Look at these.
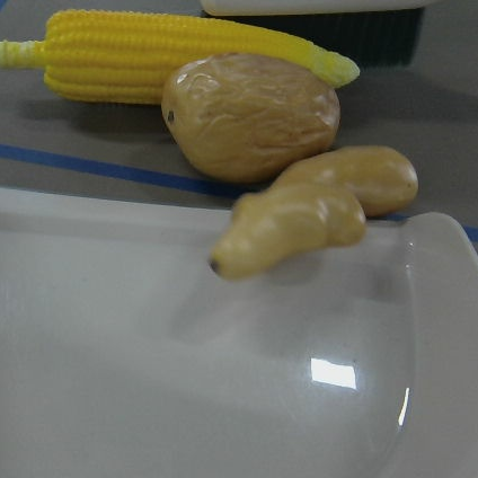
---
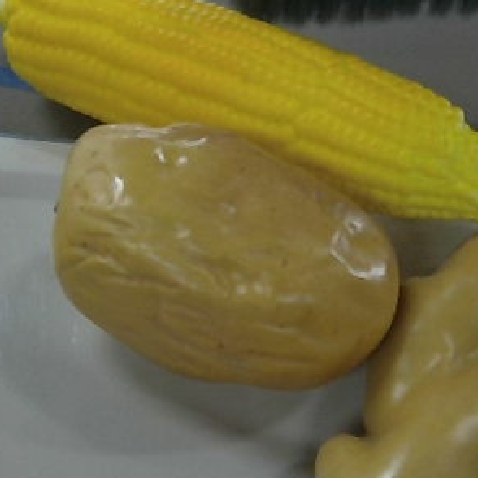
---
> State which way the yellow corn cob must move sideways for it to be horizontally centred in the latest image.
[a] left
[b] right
b
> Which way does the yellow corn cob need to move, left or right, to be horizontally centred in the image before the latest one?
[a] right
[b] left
a
